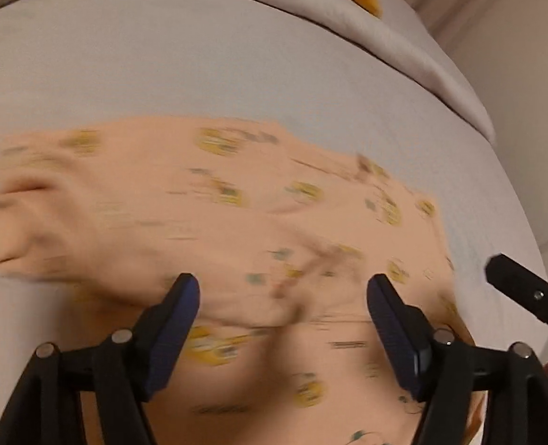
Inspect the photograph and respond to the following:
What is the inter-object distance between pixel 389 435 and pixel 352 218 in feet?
0.63

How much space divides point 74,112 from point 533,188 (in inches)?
56.30

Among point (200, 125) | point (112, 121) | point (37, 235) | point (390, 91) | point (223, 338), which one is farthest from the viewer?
point (390, 91)

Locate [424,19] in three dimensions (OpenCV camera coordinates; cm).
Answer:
(78.3, -105.6, 108.7)

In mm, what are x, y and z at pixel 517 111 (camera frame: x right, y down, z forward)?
(1118, -496, 911)

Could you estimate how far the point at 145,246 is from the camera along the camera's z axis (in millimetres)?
160

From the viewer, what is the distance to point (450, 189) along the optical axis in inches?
15.96

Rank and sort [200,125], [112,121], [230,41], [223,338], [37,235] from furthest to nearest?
[230,41] → [200,125] → [112,121] → [223,338] → [37,235]

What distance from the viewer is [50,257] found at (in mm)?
120

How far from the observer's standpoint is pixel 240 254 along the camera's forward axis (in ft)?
0.62

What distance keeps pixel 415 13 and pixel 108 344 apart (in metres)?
1.67

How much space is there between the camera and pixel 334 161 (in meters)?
0.29

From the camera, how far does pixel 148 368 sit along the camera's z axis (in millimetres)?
67

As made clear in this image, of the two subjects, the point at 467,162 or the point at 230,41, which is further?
the point at 467,162

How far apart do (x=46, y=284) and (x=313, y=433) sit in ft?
0.60

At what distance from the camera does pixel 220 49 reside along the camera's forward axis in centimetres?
30.4

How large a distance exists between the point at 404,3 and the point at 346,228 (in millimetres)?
1331

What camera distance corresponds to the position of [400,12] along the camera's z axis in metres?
0.83

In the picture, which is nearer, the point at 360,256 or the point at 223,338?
the point at 223,338

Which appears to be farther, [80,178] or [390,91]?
[390,91]

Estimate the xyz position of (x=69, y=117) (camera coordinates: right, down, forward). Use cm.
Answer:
(-16.2, -7.9, 17.5)

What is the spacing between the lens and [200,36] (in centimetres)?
30.2

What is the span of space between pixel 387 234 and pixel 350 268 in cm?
6.8
